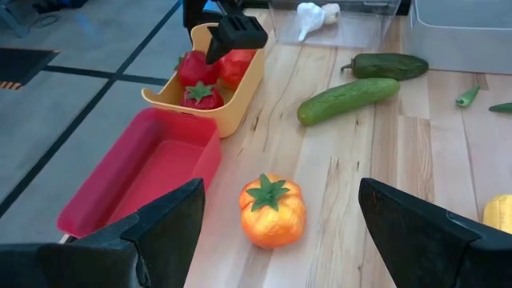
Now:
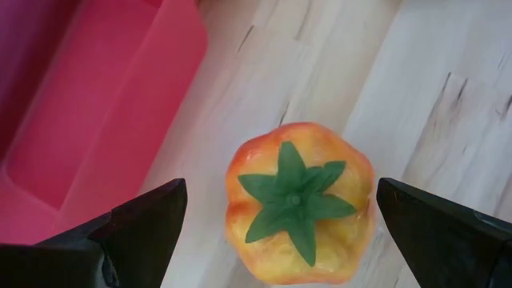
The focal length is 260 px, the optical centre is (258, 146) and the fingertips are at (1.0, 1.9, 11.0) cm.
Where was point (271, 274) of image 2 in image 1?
[263, 225]
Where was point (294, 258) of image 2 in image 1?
[272, 214]
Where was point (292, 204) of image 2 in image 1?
[267, 196]
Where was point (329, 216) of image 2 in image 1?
[281, 194]
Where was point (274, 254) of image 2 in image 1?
[263, 215]
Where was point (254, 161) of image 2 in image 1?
[251, 185]
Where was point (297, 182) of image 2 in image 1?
[269, 189]
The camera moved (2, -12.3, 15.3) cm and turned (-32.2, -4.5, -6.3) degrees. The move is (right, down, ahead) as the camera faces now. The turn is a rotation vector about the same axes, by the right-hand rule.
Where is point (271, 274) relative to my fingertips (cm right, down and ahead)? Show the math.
Match in image 1: (263, 225)
Lens distortion: small
Without the rotation = (263, 225) rotated by (32.2, 4.5, 6.3) degrees = (283, 76)
Parallax in y = 76 - 274 = -198 px
Pixels from centre = 76 - 146 = -70 px
Depth = (focal length * move down - pixels from centre * move ahead) / parallax = (260 * (-12.3) - (-70) * 15.3) / (-198) = (-3198 - (-1071)) / (-198) = -2127 / (-198) = 10.7 cm
Right of the camera = (x - centre x) * depth / focal length = (271 - 258) * 10.7 / 260 = 0.5 cm
Down from the camera = (y - centre y) * depth / focal length = (274 - 146) * 10.7 / 260 = 5.3 cm
From the fingertips = (right, down, depth) - fingertips = (0.5, 5.3, 10.7) - (1.0, 1.9, 11.0) = (-0.5, 3.4, -0.3) cm
Is that point where the fingertips would close? no
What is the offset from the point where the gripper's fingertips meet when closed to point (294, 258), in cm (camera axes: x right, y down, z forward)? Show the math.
Match in image 1: (272, 214)
Lens distortion: small
Without the rotation = (272, 214) rotated by (32.2, 4.5, 6.3) degrees = (294, 66)
Parallax in y = 66 - 258 = -192 px
Pixels from centre = 66 - 146 = -80 px
Depth = (focal length * move down - pixels from centre * move ahead) / parallax = (260 * (-12.3) - (-80) * 15.3) / (-192) = (-3198 - (-1224)) / (-192) = -1974 / (-192) = 10.3 cm
Right of the camera = (x - centre x) * depth / focal length = (294 - 258) * 10.3 / 260 = 1.4 cm
Down from the camera = (y - centre y) * depth / focal length = (258 - 146) * 10.3 / 260 = 4.4 cm
From the fingertips = (right, down, depth) - fingertips = (1.4, 4.4, 10.3) - (1.0, 1.9, 11.0) = (0.4, 2.5, -0.7) cm
Is that point where the fingertips would close? no
